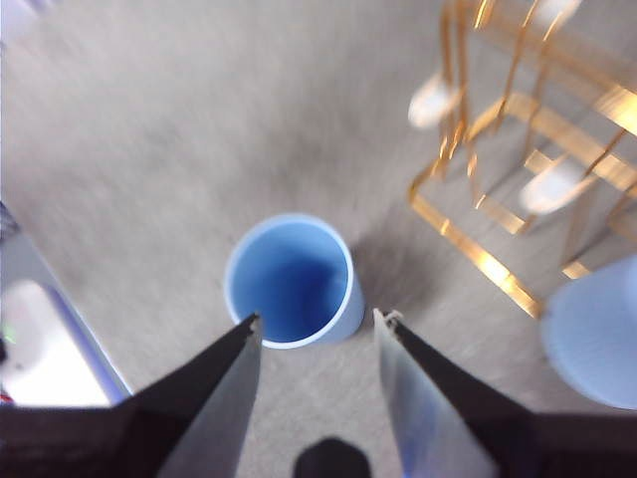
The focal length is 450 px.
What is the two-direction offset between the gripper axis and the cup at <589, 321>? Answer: Right 137 mm and down 53 mm
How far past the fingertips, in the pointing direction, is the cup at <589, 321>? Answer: 87 mm
